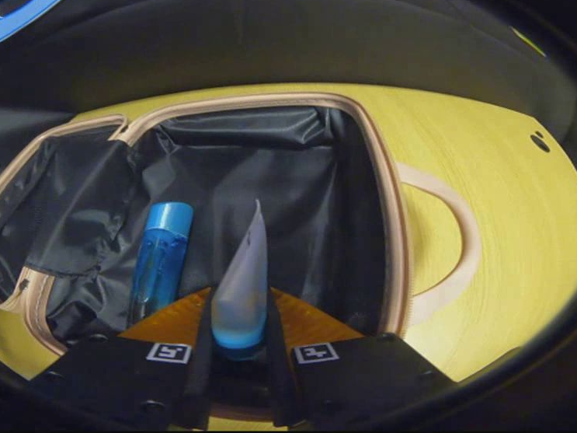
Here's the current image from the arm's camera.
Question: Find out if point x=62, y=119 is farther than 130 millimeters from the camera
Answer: yes

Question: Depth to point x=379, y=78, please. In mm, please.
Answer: 291

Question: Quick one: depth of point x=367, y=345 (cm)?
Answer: 7.1

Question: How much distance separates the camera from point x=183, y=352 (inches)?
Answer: 2.4

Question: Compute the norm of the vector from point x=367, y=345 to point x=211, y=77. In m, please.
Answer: 0.400

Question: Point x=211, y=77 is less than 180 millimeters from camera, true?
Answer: no

